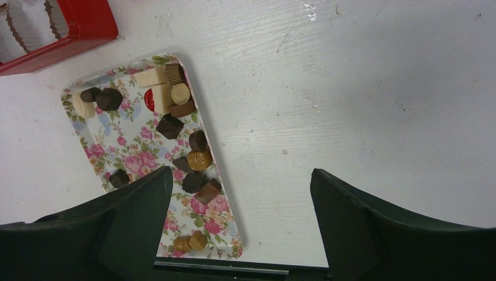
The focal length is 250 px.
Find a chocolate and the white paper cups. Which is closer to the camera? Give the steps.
Chocolate: pixel (175, 100), depth ≈ 30.0 cm
White paper cups: pixel (23, 26), depth ≈ 33.2 cm
Depths: 30.0 < 33.2
Answer: chocolate
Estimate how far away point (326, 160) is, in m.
0.29
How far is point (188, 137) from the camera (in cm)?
33.3
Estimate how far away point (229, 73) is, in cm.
28.9
